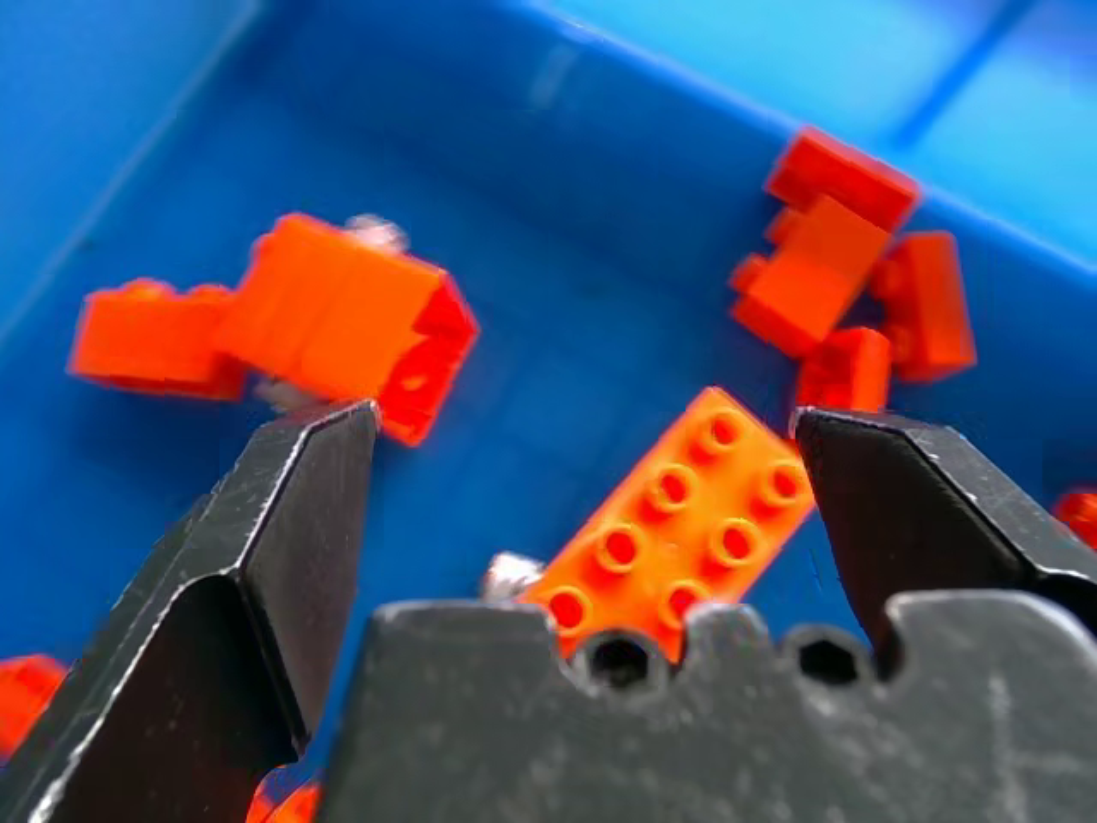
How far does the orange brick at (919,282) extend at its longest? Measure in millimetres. 32 mm or so.
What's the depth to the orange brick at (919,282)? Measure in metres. It's roughly 0.149 m from the lens.
